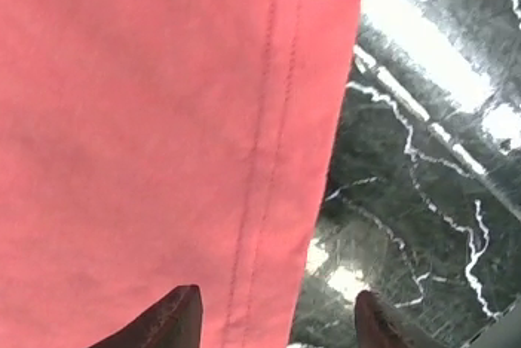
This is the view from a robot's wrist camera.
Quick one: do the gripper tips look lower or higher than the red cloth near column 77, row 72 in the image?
In the image, the gripper tips appear lower than the red cloth near column 77, row 72.
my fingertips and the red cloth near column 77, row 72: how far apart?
Looks like 8.2 cm.
